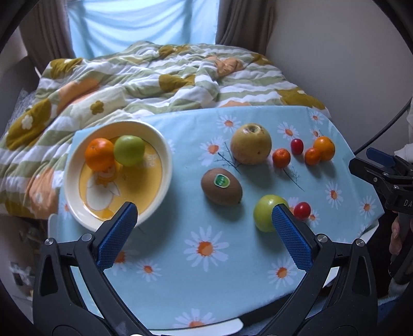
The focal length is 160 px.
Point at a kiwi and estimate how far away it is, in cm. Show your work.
Position in the image: (221, 186)
Edge pixels: (206, 172), (237, 203)
Apparent size = sqrt((237 - 206)**2 + (203 - 172)**2) = 44 px
Actual size ~ 6.4 cm
Depth = focal length * actual size / apparent size = 160 * 6.4 / 44 = 23.3 cm
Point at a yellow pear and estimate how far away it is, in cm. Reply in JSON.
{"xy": [251, 147], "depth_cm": 23.8}
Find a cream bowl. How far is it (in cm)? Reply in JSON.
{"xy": [157, 145], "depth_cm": 25.8}
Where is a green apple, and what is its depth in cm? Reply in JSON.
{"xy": [129, 150], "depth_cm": 21.7}
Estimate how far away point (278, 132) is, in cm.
32.9
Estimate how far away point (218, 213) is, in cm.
22.8
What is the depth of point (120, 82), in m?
0.66
